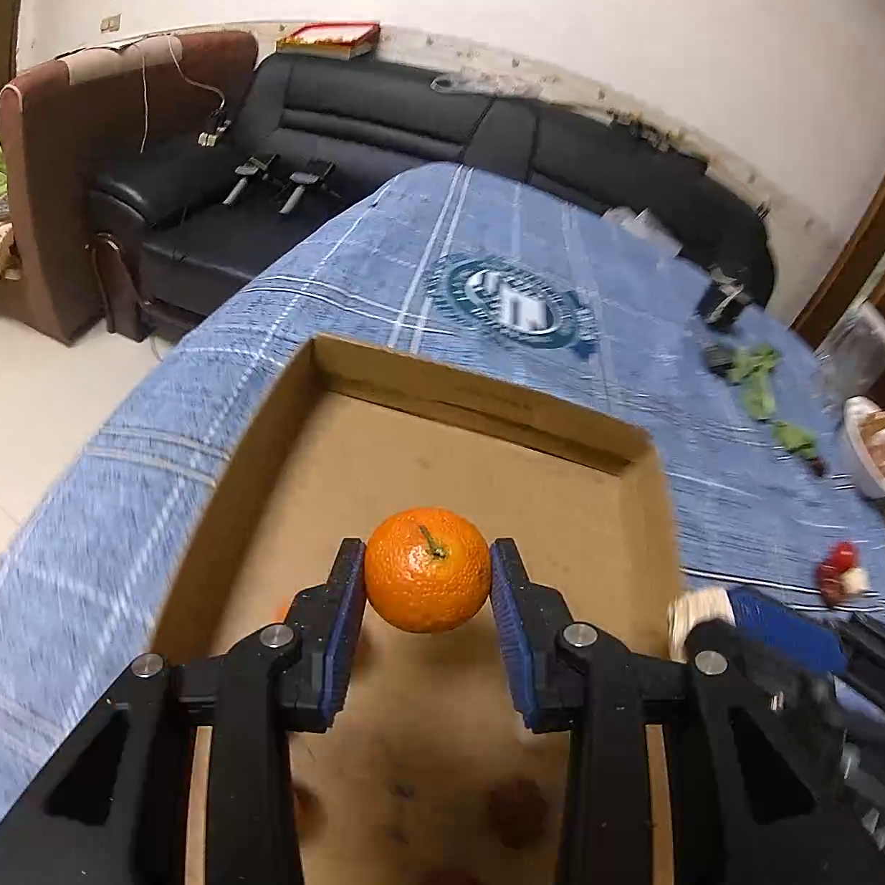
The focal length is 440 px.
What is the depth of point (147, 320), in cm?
112.1
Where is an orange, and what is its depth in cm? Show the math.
Position in the image: (425, 562)
Opposite edges: (364, 574), (489, 565)
Size in the image = sqrt((489 - 364)^2 + (574 - 565)^2) = 125 px
True size ≈ 3.2 cm
Depth = focal length * true size / size in the image = 440 * 3.2 / 125 = 11.3 cm
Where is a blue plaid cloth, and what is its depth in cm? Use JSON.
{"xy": [74, 595], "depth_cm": 13.3}
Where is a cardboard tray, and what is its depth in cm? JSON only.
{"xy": [361, 433], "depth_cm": 23.2}
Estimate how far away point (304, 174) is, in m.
1.024
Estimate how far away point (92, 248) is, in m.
0.968
